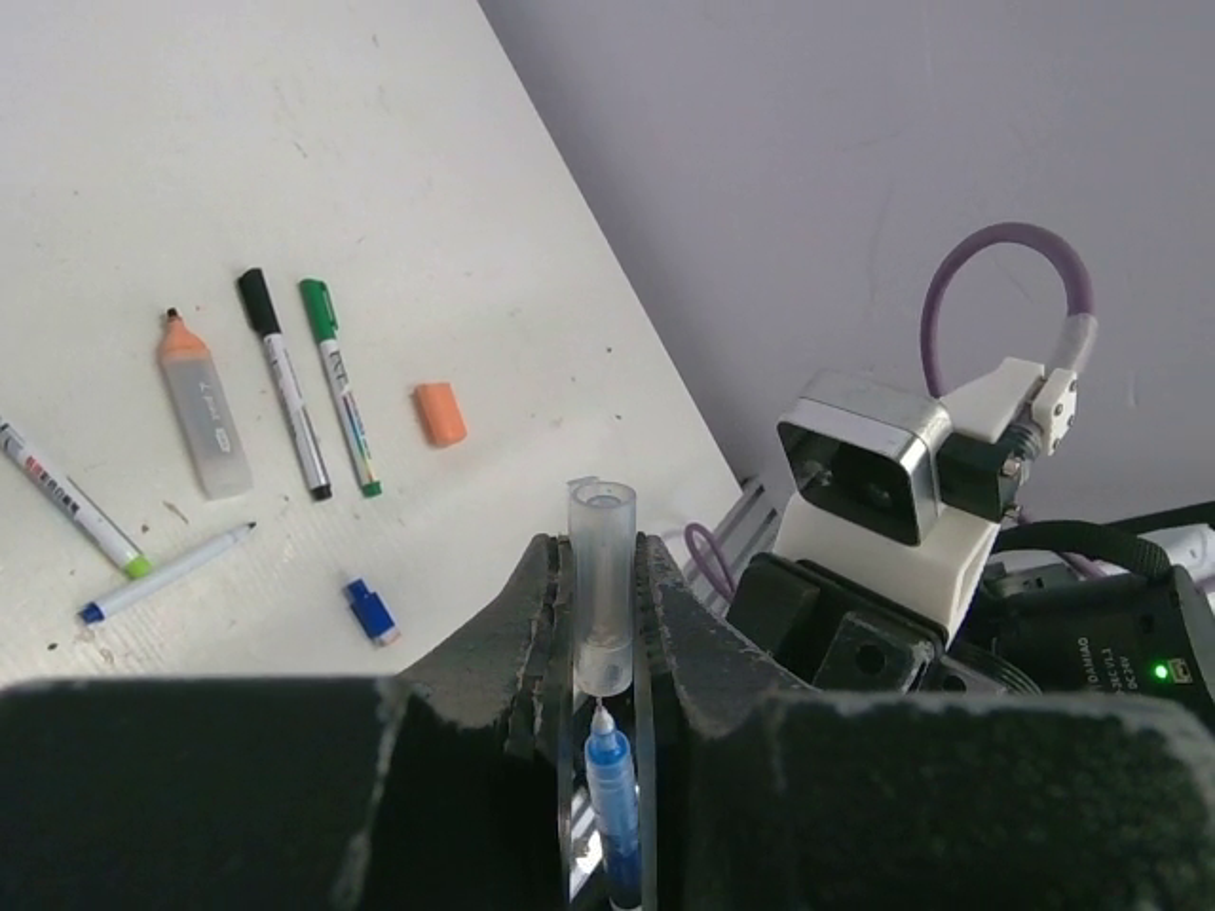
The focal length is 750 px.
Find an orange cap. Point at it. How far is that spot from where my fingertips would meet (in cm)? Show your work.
Where the fingertips would meet: at (608, 553), depth ≈ 14.9 cm
Orange cap: at (437, 399), depth ≈ 49.0 cm
Ahead = object depth − fingertip depth = 49.0 − 14.9 = 34.1 cm
Right of the fingertips ≈ -11.2 cm
Down from the fingertips ≈ -6.0 cm
Distance = √(ahead² + right² + down²) = √(34.1² + (-11.2)² + (-6.0)²) = 36.4 cm
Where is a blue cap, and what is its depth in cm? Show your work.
Position in the image: (369, 608)
Edge pixels: (353, 583), (384, 635)
Span in pixels = √((384 − 353)² + (635 − 583)²) = 61 px
True span ≈ 3.4 cm
Distance from the camera = focal length × true span ÷ span in pixels = 750 × 3.4 ÷ 61 = 41.8 cm
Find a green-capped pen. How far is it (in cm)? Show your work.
Position in the image: (317, 304)
Edge pixels: (311, 279), (375, 494)
Span in pixels = √((375 − 311)² + (494 − 279)²) = 224 px
True span ≈ 13.8 cm
Distance from the camera = focal length × true span ÷ span in pixels = 750 × 13.8 ÷ 224 = 46.2 cm
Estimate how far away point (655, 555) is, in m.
0.130
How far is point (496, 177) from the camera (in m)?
0.634
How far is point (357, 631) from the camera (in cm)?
41.6
